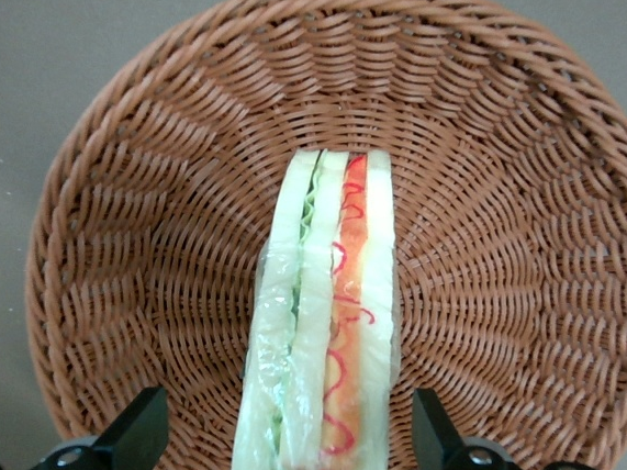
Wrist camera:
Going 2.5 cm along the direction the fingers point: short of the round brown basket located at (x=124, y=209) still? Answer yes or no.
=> yes
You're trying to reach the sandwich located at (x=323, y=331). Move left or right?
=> right
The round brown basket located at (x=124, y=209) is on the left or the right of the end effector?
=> left
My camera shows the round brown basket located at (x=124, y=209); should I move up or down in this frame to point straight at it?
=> up
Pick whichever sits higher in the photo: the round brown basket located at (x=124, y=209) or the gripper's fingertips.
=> the round brown basket located at (x=124, y=209)
